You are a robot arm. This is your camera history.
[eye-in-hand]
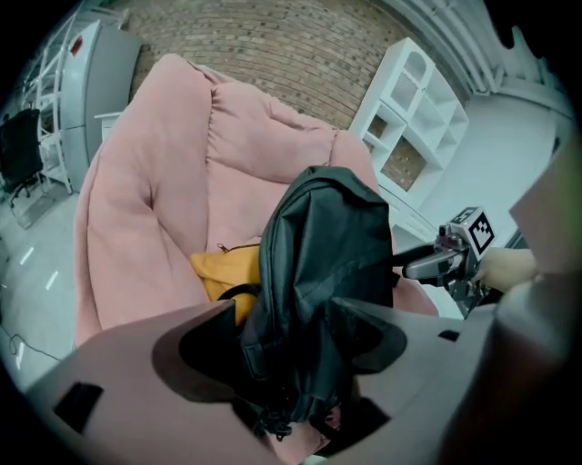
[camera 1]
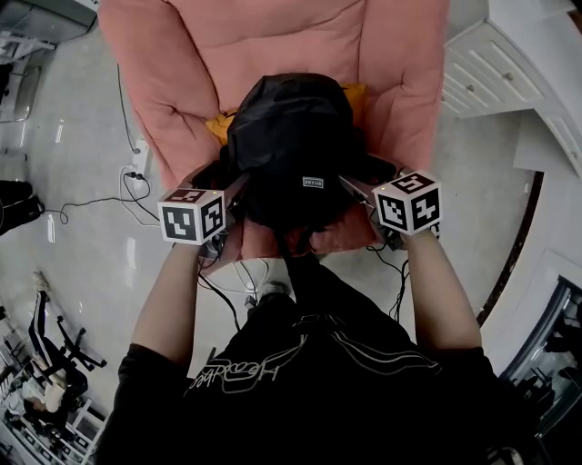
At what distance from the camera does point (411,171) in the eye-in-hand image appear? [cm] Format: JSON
{"value_cm": 114.9}

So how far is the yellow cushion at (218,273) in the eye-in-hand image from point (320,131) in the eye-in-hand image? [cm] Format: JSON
{"value_cm": 42.7}

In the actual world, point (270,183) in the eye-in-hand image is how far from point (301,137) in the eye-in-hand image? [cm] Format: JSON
{"value_cm": 14.3}

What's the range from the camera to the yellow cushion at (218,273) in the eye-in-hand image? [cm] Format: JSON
{"value_cm": 17.2}

